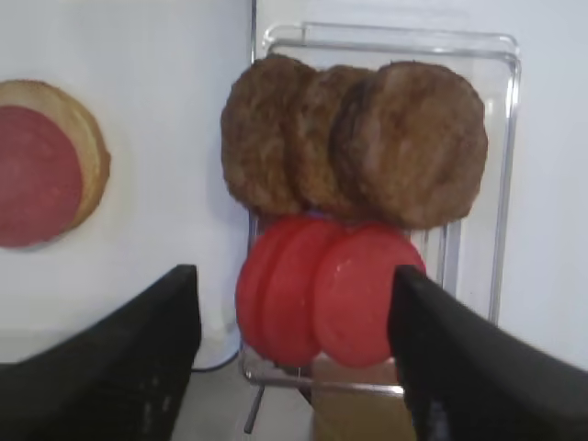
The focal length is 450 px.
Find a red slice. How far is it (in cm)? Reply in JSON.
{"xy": [39, 165], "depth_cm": 26.2}
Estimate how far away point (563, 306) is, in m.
0.281
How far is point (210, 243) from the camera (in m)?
0.283
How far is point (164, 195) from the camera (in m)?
0.283
